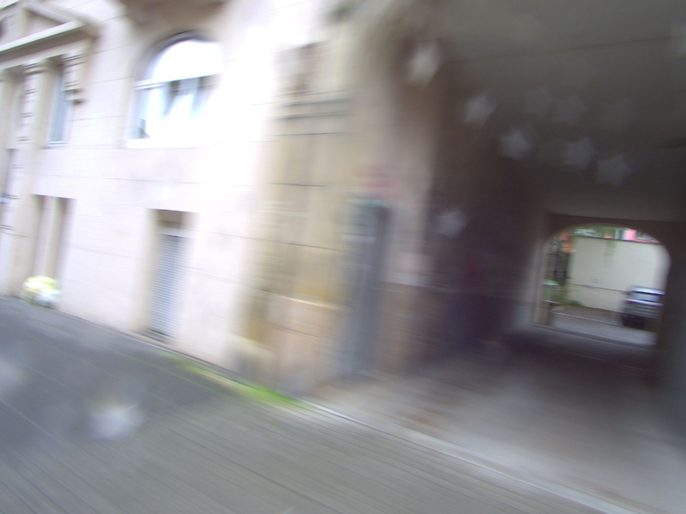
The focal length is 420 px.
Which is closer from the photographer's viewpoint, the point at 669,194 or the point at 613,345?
the point at 669,194

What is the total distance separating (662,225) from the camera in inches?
507

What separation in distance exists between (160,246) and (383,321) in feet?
12.0

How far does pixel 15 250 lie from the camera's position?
28.3 feet

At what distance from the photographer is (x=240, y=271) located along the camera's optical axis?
17.3 feet

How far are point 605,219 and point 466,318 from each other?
896 cm

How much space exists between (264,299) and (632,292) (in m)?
25.7

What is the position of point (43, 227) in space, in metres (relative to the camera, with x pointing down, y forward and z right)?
(-0.57, 8.95, -6.01)

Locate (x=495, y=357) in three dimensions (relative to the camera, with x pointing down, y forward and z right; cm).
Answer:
(182, 772, 286)

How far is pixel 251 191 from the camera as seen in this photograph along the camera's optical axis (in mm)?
5319

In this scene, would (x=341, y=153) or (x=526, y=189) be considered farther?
(x=526, y=189)

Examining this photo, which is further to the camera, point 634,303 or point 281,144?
point 634,303

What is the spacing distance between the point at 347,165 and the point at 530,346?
7215mm

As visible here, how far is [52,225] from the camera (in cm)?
828

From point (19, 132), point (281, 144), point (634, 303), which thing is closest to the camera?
point (281, 144)

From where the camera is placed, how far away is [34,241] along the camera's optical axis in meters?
8.85

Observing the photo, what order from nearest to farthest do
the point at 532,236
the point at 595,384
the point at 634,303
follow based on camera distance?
the point at 595,384 < the point at 532,236 < the point at 634,303

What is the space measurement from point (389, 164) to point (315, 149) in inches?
46.1

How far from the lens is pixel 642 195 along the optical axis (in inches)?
409

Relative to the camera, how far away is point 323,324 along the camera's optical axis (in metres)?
4.39

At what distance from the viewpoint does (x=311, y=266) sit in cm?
444

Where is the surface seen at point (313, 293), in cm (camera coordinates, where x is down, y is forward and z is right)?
(36, 442, -30)

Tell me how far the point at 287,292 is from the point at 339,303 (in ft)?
1.97
